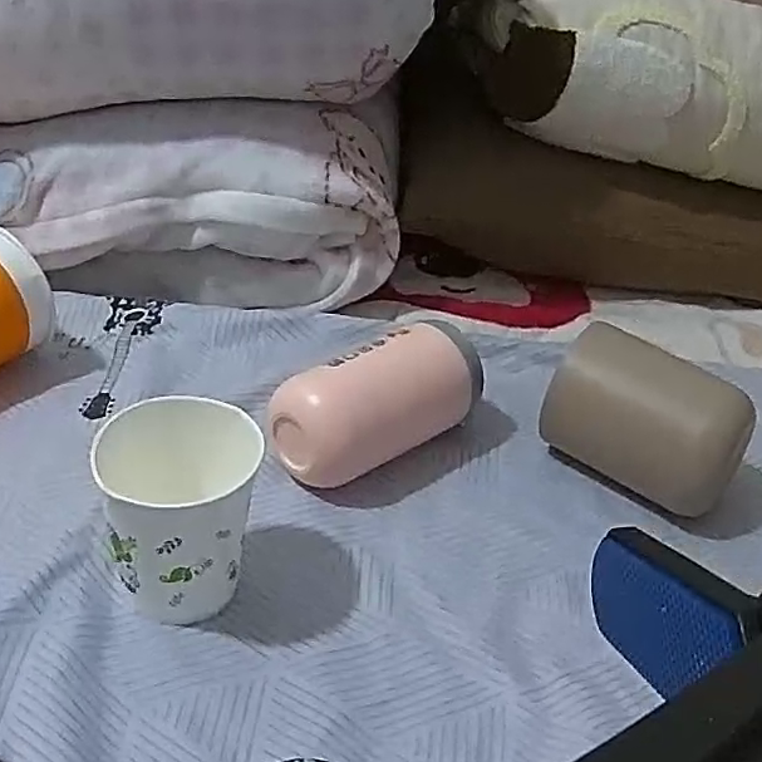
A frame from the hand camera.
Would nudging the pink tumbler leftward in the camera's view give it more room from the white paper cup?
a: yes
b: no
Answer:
b: no
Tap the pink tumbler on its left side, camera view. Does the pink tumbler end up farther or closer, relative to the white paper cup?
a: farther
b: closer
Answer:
a: farther
